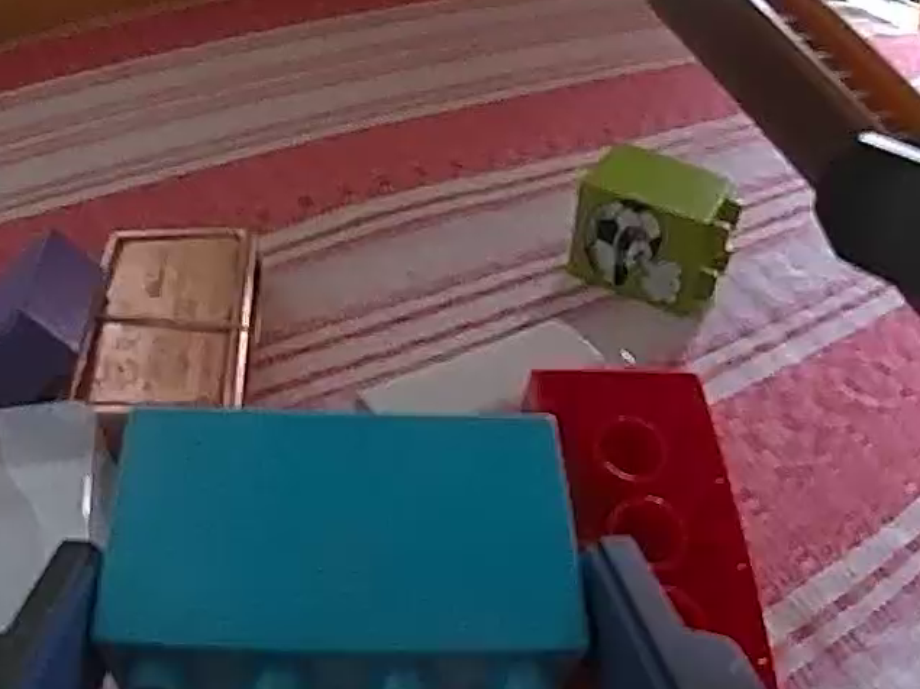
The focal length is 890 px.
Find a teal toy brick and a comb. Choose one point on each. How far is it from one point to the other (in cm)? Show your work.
Teal toy brick: pixel (333, 511), depth ≈ 11.3 cm
Comb: pixel (790, 34), depth ≈ 11.9 cm
Gap across the image ≈ 9.8 cm
Depth gap = 11.9 - 11.3 = 0.6 cm
Straight-line distance = sqrt(gap across the image^2 + depth gap^2) = sqrt(9.8^2 + 0.6^2) = 9.8 cm
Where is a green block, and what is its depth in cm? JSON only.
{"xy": [651, 227], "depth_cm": 22.4}
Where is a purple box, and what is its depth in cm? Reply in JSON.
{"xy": [23, 317], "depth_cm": 18.5}
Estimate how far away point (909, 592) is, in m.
0.157
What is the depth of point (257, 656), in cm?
10.0
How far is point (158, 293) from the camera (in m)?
0.220
